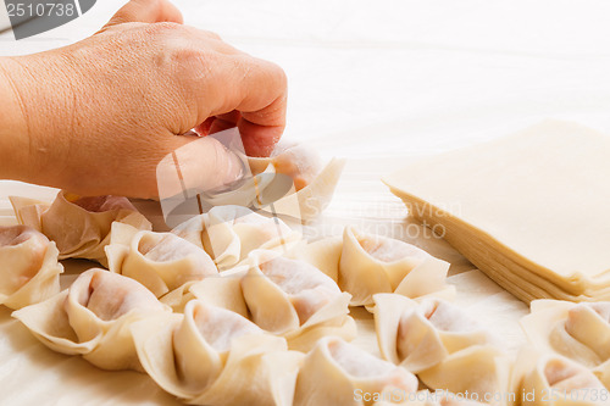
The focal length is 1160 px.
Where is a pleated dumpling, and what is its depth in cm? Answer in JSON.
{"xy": [216, 357], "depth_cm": 41.0}
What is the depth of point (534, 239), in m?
0.477
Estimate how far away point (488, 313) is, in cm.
46.9
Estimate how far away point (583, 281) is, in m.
0.448
